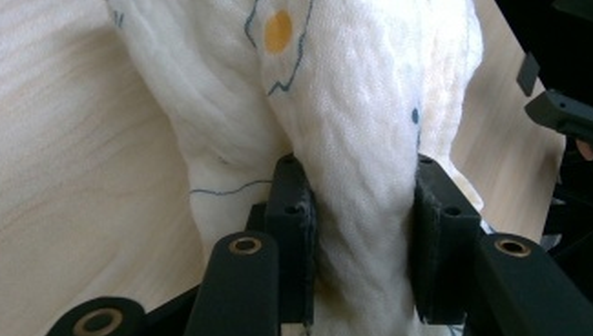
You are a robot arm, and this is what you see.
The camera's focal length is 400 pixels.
- In three-dimensional space, how far apart are the surface at (73, 83) and the cloth at (334, 123)?
- 0.106m
- Which lies at a shorter distance from the camera: the surface at (431, 121) or the cloth at (334, 123)?
- the cloth at (334, 123)
- Can you measure the surface at (225, 99) to the surface at (343, 130)?
- 0.032m
- the camera and the surface at (73, 83) less than 0.08m apart? Answer yes or no.
- no
- Farther one, the surface at (83, 176) or the surface at (225, 99)?
- the surface at (83, 176)
- Is it the surface at (84, 48) or the surface at (343, 130) that's closer to the camera?
- the surface at (343, 130)
- camera to the surface at (8, 194) distance pls
- 0.126m
